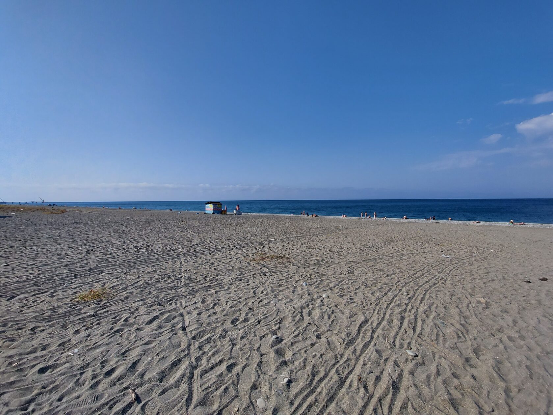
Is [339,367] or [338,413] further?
[339,367]

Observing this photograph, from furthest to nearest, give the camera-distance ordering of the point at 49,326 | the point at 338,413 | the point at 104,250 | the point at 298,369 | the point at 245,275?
the point at 104,250
the point at 245,275
the point at 49,326
the point at 298,369
the point at 338,413

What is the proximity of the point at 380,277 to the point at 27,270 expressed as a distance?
33.6 feet

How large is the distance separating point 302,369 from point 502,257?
441 inches

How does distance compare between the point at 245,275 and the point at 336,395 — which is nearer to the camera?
the point at 336,395

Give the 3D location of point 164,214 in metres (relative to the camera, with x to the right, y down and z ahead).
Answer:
(-16.04, 1.06, 33.19)

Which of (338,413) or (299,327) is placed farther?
(299,327)

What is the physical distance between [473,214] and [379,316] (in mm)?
64800

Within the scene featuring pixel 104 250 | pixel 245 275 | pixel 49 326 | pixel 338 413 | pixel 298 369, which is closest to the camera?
pixel 338 413

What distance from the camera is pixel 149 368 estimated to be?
10.4 ft

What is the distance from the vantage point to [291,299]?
537 cm

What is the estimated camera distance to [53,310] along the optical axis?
15.0ft

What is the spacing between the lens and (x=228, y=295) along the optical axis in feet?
17.9

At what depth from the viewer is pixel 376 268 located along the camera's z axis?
7848 millimetres

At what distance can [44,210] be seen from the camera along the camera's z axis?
98.0ft

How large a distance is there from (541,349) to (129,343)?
667cm

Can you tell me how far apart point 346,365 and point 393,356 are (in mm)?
812

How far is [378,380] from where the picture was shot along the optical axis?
10.2 ft

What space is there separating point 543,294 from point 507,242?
999 centimetres

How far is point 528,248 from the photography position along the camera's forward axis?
12.0 m

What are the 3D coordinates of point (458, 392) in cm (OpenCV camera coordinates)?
(234, 237, 298)

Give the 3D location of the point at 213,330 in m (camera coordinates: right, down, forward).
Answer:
(-1.11, 2.16, 4.09)
